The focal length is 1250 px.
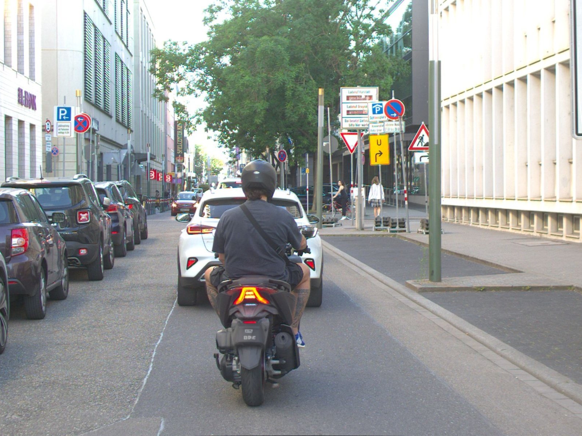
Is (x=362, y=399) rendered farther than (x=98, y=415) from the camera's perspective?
Yes

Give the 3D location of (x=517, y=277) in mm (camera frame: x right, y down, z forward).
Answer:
(3401, 889, 18690)

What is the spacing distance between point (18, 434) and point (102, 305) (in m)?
8.31

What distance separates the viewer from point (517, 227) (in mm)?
33012

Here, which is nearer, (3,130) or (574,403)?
(574,403)

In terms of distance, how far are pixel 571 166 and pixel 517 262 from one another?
19.5ft

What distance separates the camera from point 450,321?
47.4 ft

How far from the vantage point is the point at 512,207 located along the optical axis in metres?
32.9

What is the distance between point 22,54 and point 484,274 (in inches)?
860

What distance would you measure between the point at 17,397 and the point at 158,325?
4510mm

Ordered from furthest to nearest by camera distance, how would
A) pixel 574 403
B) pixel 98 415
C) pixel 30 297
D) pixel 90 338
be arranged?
pixel 30 297
pixel 90 338
pixel 574 403
pixel 98 415

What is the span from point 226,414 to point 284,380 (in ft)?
1.49

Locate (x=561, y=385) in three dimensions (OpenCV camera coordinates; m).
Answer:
(2.11, 1.30, 9.75)

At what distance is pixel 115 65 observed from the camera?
6889 centimetres

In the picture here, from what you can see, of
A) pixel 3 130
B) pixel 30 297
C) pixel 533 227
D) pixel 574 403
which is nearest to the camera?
pixel 574 403

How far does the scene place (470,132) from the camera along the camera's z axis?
3878 cm

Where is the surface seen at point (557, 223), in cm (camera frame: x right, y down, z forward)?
(634, 14, 2971)

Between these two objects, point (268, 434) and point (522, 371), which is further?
point (522, 371)

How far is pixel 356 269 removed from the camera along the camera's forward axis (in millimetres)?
22914

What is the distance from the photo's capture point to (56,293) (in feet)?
47.7

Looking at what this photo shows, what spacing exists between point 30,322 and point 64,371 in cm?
365

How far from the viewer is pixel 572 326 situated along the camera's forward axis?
43.4 ft

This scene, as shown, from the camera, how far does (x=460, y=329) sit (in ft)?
44.8
